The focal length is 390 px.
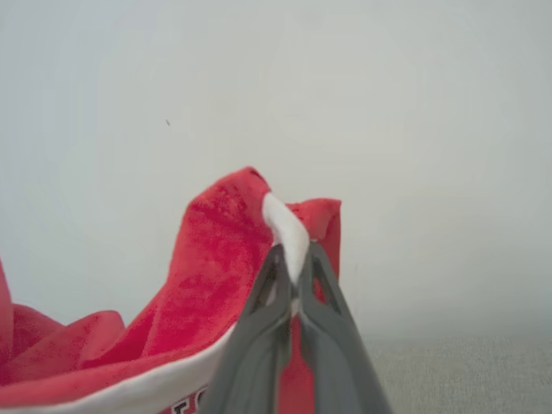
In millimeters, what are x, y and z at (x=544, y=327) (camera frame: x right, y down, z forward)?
(312, 141, 426)

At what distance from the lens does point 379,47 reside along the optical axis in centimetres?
37.6

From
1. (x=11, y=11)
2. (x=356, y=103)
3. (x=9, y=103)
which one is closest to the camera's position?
(x=356, y=103)

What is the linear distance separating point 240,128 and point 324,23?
147 mm

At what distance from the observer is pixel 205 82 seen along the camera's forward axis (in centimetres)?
45.3

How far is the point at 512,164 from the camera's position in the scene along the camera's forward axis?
1.223 ft

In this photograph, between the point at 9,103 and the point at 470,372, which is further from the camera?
the point at 9,103

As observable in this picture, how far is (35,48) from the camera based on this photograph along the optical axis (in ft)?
1.70

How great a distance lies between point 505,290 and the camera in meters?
0.42

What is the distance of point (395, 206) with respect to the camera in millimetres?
432

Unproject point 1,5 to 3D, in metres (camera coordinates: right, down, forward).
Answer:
(-0.345, -0.255, 0.512)

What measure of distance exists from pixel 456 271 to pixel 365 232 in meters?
0.11

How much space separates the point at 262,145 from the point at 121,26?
0.692 feet

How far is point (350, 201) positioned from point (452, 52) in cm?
18.5

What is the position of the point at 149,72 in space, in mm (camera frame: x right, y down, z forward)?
(-148, -158, 473)

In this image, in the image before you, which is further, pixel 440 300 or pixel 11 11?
pixel 11 11

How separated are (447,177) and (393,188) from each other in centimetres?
5.7

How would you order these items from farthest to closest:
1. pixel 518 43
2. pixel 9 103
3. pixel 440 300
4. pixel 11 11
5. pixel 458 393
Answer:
1. pixel 9 103
2. pixel 11 11
3. pixel 440 300
4. pixel 518 43
5. pixel 458 393

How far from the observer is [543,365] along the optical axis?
0.30 metres

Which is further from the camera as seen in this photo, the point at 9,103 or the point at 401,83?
the point at 9,103

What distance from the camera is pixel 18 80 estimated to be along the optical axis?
1.796ft

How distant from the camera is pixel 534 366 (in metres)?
0.30

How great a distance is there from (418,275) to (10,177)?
0.61 metres
